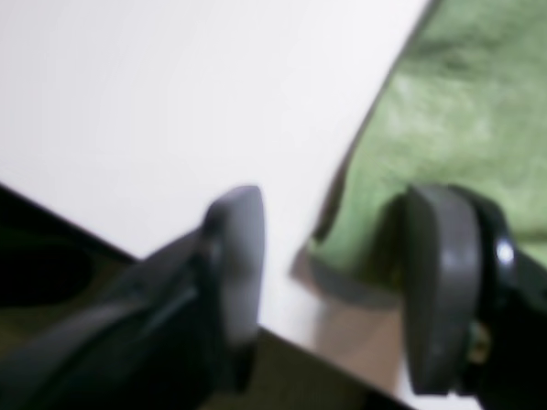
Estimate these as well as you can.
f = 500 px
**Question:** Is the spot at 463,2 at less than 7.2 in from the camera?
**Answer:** Yes

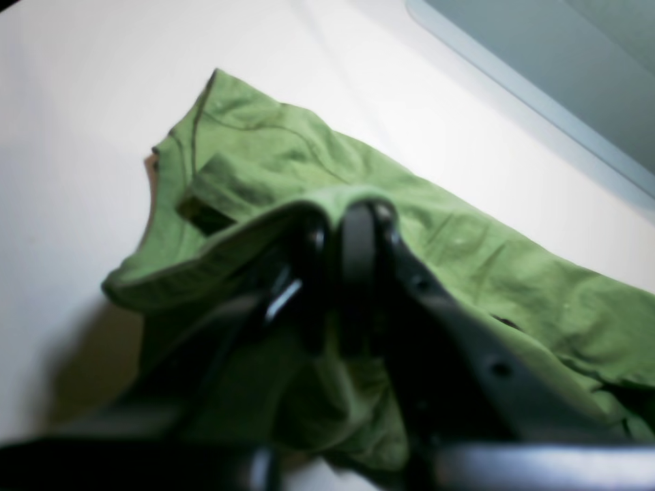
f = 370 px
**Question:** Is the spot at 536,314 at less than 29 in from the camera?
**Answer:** Yes

